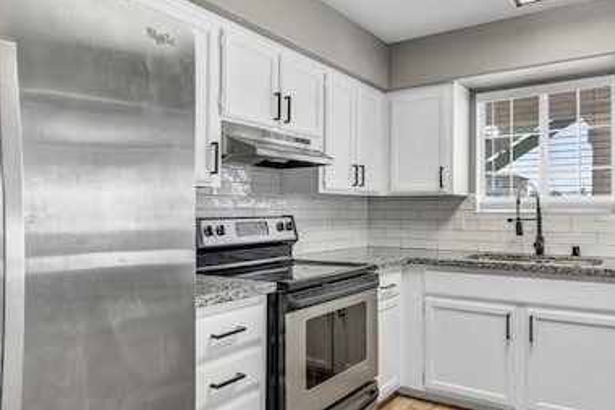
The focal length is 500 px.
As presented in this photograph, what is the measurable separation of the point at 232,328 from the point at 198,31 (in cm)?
130

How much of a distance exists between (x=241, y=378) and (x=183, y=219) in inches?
31.5

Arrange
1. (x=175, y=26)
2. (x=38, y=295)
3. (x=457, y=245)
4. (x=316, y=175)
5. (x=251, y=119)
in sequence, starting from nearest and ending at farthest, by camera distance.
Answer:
1. (x=38, y=295)
2. (x=175, y=26)
3. (x=251, y=119)
4. (x=316, y=175)
5. (x=457, y=245)

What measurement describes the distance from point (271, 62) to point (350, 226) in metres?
1.55

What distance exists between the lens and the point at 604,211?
10.1ft

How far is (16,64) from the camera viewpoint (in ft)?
3.63

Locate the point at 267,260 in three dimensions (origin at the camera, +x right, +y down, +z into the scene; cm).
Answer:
(-21, 31, 281)

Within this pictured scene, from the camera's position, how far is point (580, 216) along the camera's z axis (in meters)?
3.14

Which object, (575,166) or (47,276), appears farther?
(575,166)

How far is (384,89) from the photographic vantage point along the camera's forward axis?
3.67 meters

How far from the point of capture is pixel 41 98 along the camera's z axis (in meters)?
1.16

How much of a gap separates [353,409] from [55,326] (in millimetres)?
1719

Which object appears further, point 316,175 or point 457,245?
point 457,245

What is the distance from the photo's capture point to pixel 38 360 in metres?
1.15

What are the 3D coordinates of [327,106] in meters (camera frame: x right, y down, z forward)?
(0.13, -0.61, 3.12)

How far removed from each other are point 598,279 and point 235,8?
2.28 m

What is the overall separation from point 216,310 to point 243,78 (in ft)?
3.96

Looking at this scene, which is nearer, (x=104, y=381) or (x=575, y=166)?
(x=104, y=381)

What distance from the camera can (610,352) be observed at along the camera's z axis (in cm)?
247

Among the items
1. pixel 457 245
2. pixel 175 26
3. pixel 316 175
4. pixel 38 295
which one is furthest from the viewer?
pixel 457 245

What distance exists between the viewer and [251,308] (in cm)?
203

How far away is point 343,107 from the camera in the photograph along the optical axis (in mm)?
3264

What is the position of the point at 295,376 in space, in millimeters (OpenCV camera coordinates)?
(-47, 732, 2133)
